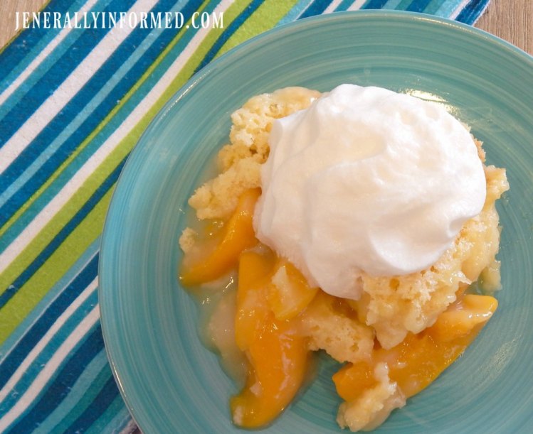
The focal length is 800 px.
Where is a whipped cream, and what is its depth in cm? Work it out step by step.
Pixel: (367, 187)
Endpoints: (254, 223), (476, 150)
Size in the image = √((476 - 254)² + (223 - 150)²) = 234 px
Real size ≈ 8.2 cm
Distance from the camera = focal length × real size / size in the image = 800 × 8.2 / 234 = 28.0 cm
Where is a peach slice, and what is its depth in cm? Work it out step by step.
Pixel: (265, 346)
Endpoints: (257, 249), (270, 421)
Size in the image = √((270 - 257)² + (421 - 249)²) = 172 px
Real size ≈ 6.6 cm
Distance from the camera = focal length × real size / size in the image = 800 × 6.6 / 172 = 30.7 cm
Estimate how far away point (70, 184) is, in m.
0.361
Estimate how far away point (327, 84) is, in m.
0.332
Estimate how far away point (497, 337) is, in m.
0.311
